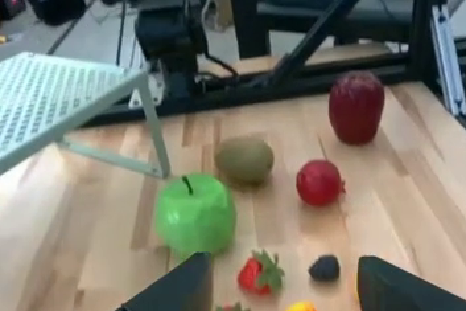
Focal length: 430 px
For the fingertips to meet the strawberry near [259, 273], what sideways, vertical and forward/back shift is required? Roughly is fine. Tell me briefly.
0 cm to the left, 13 cm down and 22 cm forward, relative to the hand.
